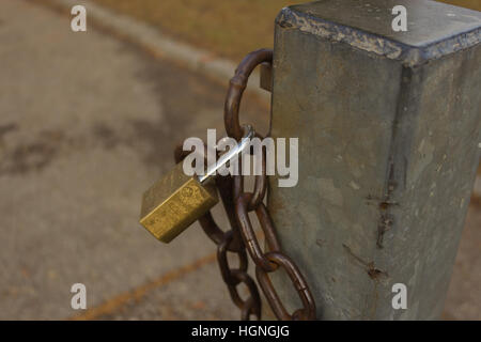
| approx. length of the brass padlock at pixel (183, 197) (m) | 0.094 |
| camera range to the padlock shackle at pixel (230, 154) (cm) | 47.0 |
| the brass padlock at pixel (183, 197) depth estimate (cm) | 48.3 |
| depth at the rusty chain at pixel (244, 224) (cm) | 47.0 |
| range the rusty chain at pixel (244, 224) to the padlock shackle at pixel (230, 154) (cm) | 4.6 |
